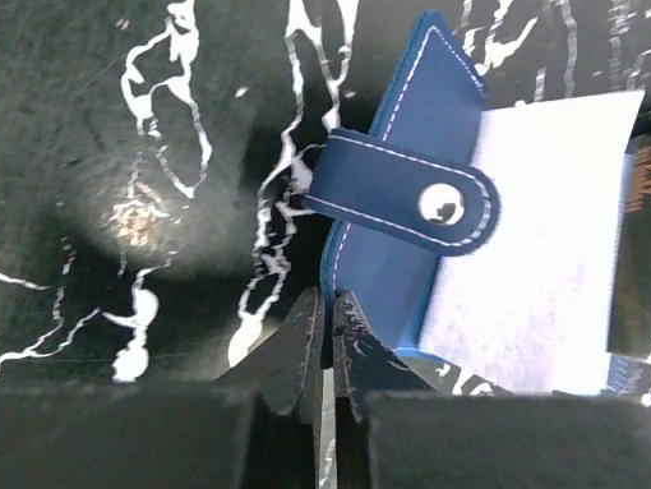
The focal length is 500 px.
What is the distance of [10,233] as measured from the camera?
120 millimetres

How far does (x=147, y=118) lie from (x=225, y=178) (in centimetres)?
2.7

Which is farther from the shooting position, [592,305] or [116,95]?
[592,305]

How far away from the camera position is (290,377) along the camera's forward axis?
84mm

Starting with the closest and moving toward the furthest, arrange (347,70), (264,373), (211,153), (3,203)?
(264,373) < (3,203) < (211,153) < (347,70)

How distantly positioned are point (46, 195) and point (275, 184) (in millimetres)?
63

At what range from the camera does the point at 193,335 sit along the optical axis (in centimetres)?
14.7

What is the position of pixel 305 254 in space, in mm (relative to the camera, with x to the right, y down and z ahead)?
(-6, 3, 165)

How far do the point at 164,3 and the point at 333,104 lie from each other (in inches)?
2.33

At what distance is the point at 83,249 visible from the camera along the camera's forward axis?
0.423ft

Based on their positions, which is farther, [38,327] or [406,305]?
[406,305]

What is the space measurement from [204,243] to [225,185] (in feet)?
0.059

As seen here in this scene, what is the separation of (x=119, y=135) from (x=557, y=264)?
13.4cm

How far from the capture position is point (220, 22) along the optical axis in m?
0.141

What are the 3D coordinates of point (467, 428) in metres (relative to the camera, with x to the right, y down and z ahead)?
(0.011, 0.014, 0.038)

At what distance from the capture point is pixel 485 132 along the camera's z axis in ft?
0.559

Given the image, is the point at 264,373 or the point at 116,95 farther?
the point at 116,95

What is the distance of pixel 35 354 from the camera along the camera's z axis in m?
0.126

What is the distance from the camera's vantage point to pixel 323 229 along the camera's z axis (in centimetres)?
16.8

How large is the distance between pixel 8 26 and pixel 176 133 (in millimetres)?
45

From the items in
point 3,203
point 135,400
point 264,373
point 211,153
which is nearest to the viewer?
point 135,400

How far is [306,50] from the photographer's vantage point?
15.7 cm

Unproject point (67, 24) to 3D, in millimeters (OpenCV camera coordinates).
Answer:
(-63, -54, 121)
